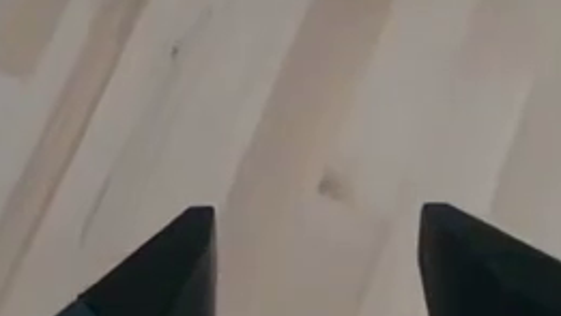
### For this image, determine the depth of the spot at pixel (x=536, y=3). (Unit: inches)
16.5 in

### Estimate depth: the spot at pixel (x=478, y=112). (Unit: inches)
16.2 in

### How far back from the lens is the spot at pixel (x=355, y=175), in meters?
0.408 m

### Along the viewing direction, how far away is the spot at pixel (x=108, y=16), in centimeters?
42.5 cm

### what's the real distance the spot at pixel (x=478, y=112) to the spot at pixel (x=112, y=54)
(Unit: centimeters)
22.3 cm

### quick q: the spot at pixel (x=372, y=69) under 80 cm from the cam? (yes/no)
yes

